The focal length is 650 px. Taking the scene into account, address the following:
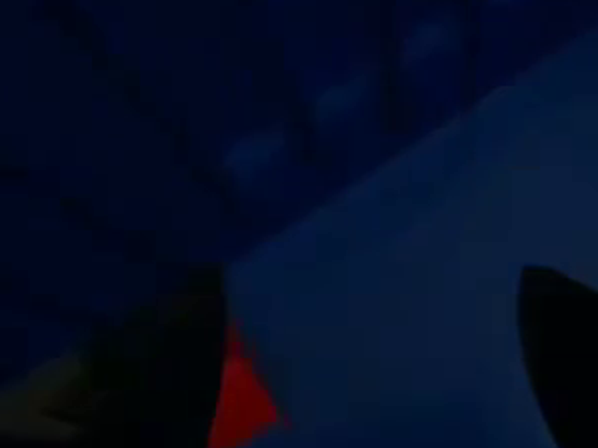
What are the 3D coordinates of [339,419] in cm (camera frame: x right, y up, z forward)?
(1.3, -6.4, 21.8)

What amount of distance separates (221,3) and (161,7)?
1.3 cm

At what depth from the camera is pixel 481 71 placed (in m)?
0.217

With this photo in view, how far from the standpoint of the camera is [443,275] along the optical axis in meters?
0.226

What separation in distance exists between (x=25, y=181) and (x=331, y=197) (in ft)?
0.379

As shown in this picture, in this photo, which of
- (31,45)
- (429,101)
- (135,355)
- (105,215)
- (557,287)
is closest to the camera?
(135,355)

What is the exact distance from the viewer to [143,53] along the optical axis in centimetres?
13.4

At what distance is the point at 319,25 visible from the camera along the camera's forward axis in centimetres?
15.6

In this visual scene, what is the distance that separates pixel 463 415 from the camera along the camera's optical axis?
0.212 meters

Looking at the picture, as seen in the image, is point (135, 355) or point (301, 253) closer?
point (135, 355)

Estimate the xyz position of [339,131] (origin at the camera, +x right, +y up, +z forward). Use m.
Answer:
(0.013, 0.029, 0.202)

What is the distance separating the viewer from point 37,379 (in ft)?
0.224

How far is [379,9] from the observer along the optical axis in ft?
0.533

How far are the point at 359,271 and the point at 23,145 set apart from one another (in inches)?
5.01

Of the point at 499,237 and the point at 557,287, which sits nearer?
the point at 557,287

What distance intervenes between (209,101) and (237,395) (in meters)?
0.103

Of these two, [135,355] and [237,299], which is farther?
[237,299]

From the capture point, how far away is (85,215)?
17.1 centimetres

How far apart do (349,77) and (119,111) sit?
67 millimetres

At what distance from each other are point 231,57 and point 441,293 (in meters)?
0.117

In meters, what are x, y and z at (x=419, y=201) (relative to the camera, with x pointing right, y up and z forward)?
(0.044, 0.008, 0.234)

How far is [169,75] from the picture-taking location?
14.4 centimetres

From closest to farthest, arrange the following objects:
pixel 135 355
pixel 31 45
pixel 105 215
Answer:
pixel 135 355, pixel 31 45, pixel 105 215
